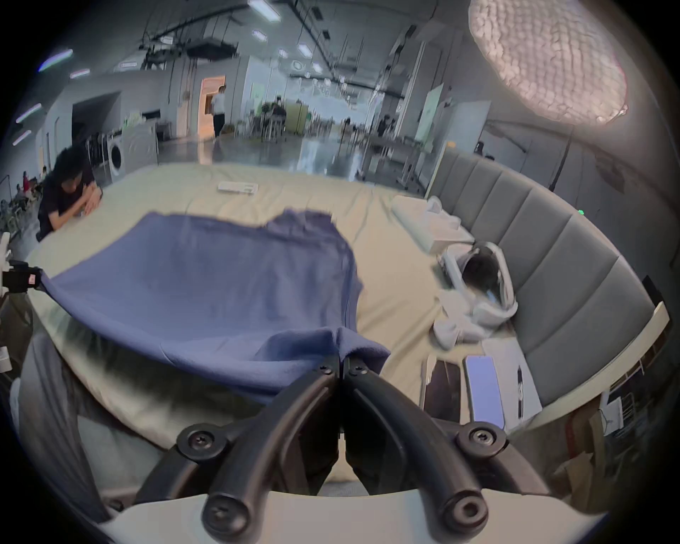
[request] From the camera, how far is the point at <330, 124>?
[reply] roughly 17.4 feet
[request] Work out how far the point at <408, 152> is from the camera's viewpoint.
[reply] roughly 9.4 feet
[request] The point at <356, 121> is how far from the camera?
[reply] roughly 17.2 feet
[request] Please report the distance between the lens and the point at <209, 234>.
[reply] roughly 1.4 feet
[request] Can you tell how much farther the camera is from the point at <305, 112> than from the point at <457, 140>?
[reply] roughly 8.9 feet
